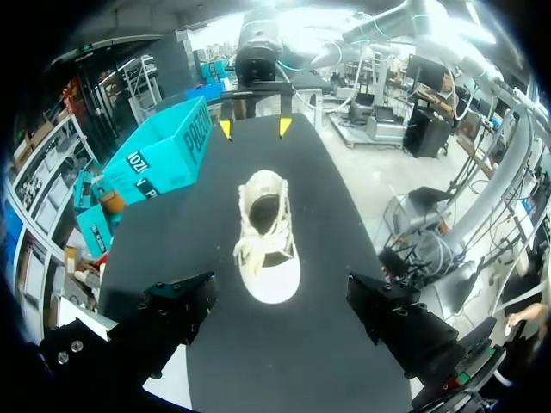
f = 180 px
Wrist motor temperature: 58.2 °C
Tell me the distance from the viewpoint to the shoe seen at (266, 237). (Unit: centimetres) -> about 25.5 centimetres
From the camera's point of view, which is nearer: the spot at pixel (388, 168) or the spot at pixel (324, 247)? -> the spot at pixel (324, 247)
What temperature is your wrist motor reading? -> My wrist motor is reading 58.2 °C.
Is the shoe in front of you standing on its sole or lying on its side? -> The shoe is standing upright on its sole.
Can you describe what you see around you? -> I'm looking over a dark tabletop with a white lace-up shoe in the middle and a turquoise box towards the left. My two black gripper fingers show at the bottom, and a robotic arm is visible at the top. Behind the table is a bright, cluttered workspace with shelves, cables and equipment.
